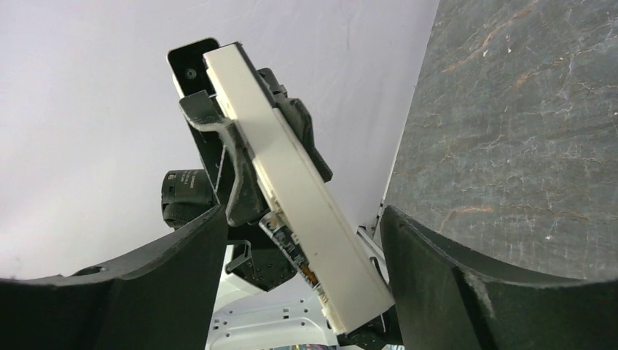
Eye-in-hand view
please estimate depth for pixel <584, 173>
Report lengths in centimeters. 30.4 centimeters
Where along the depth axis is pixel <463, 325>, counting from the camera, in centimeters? 7.1 centimeters
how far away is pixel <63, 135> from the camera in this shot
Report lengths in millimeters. 622 millimeters
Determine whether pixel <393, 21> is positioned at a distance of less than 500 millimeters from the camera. no
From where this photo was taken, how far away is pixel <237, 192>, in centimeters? 16.1 centimeters
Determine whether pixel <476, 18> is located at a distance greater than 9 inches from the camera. yes
